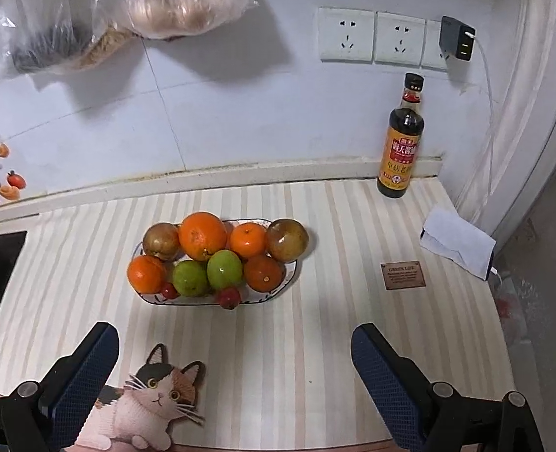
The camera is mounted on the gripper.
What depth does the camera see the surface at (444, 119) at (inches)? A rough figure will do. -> 20 inches
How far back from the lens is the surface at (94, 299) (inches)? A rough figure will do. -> 17 inches
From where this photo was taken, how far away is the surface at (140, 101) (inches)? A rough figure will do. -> 17 inches
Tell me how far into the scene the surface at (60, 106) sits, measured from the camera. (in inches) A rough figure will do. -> 16 inches
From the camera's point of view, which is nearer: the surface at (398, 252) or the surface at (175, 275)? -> The surface at (175, 275)
